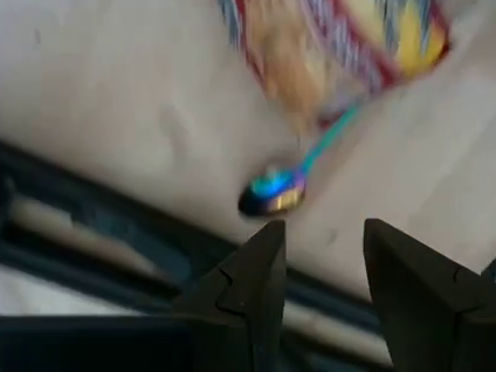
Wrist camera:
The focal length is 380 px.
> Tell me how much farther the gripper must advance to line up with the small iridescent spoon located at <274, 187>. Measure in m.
Still 0.137 metres.
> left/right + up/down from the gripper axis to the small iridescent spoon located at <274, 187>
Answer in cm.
It's 1.9 centimetres to the left and 4.5 centimetres down in the gripper's frame.
